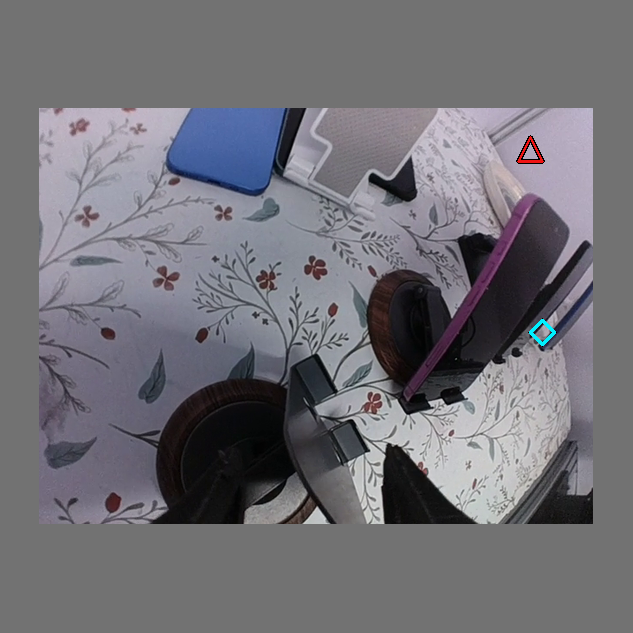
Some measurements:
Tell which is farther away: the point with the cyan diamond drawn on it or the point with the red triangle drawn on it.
I think the point with the red triangle drawn on it.

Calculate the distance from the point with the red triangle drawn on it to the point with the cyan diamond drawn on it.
Straight line: 18.7 inches.

